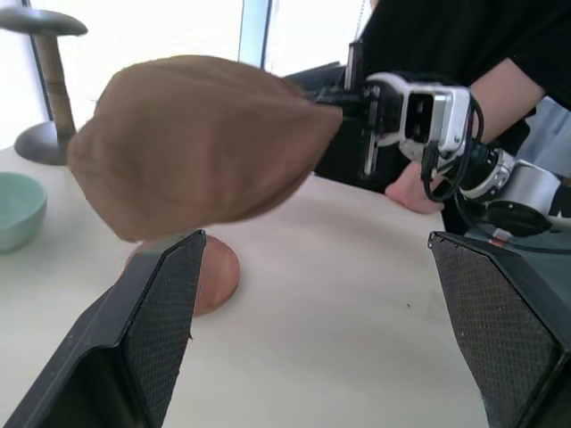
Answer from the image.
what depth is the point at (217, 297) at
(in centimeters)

40.9 centimeters

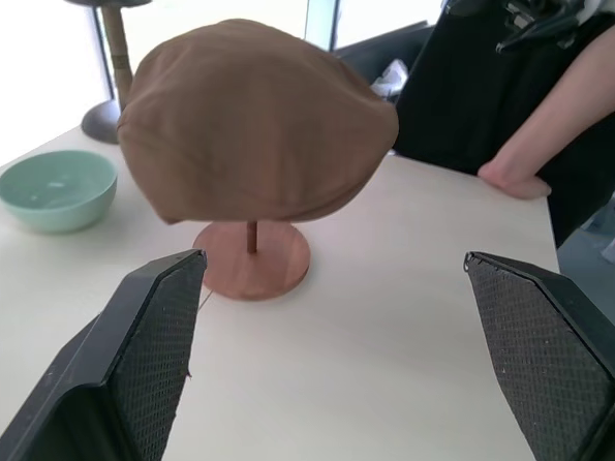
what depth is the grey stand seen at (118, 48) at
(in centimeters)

63.0 centimeters

